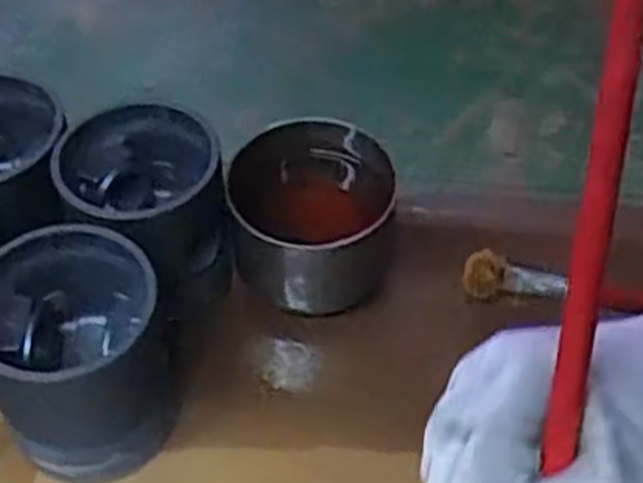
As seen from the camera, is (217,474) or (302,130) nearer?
(217,474)

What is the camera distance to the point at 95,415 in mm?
493

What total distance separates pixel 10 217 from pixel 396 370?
24.7 cm

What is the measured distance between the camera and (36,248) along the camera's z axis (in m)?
0.476

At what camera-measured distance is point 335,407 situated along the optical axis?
21.53 inches

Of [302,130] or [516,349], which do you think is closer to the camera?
[516,349]

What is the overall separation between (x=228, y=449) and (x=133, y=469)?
0.172 feet

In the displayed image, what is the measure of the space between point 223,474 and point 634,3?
366mm

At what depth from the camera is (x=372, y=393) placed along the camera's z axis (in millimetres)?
554

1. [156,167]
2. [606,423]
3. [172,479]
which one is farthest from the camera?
[156,167]

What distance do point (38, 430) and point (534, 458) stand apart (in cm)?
29.7

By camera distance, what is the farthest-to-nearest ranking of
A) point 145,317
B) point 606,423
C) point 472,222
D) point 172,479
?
point 472,222, point 172,479, point 145,317, point 606,423

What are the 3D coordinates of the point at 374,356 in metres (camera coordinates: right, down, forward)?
(0.032, 0.070, 0.569)

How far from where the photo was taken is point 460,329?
1.896 ft

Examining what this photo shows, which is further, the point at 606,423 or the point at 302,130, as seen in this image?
the point at 302,130

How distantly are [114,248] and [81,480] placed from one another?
0.127 meters

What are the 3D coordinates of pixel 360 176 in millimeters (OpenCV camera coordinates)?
(25, -41, 581)

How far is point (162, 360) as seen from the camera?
51.7 cm

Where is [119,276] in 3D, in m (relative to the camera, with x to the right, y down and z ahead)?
(-0.110, 0.019, 0.498)

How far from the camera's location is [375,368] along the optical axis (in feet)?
1.848

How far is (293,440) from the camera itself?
522 millimetres

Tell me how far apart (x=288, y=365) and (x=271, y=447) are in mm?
62

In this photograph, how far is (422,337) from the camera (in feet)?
1.889
